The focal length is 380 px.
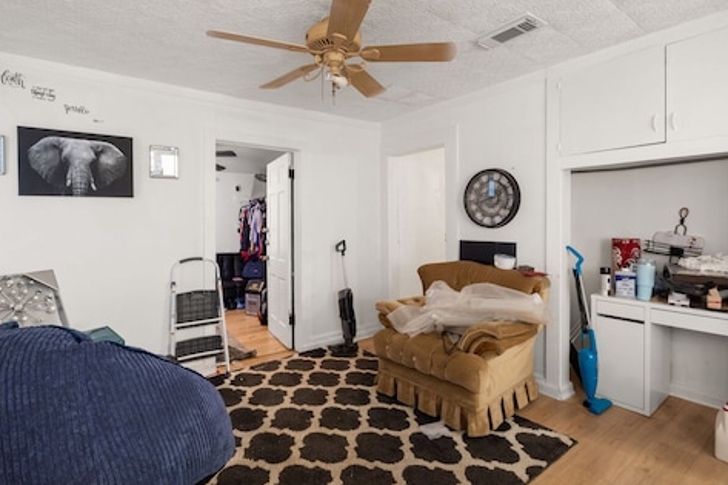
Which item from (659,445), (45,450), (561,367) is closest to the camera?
(45,450)

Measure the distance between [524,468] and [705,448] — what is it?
114 cm

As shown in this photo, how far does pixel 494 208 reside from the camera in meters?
3.34

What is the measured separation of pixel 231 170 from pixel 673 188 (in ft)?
18.3

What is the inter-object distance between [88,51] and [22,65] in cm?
52

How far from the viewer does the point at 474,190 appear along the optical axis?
347cm

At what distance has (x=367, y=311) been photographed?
177 inches

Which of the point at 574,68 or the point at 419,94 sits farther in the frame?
the point at 419,94

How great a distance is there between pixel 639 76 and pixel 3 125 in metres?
4.27

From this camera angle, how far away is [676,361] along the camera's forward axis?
3.06 meters

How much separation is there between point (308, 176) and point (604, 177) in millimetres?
2693

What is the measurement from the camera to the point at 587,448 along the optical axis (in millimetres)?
2413

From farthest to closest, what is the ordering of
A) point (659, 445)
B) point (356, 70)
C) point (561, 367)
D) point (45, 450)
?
point (561, 367) → point (659, 445) → point (356, 70) → point (45, 450)

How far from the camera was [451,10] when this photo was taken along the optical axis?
2.02m

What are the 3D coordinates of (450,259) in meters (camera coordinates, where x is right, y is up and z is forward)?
(0.82, -0.15, 3.76)

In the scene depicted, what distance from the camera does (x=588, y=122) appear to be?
2.76m

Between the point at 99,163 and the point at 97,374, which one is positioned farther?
the point at 99,163

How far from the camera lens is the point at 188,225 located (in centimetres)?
326

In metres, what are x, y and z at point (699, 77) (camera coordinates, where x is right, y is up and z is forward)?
(1.98, 0.98, 2.28)

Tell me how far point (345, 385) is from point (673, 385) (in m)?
2.49

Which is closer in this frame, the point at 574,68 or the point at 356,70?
the point at 356,70

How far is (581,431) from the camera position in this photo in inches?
102

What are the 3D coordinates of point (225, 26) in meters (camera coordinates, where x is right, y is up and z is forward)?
(-0.81, 1.27, 2.12)
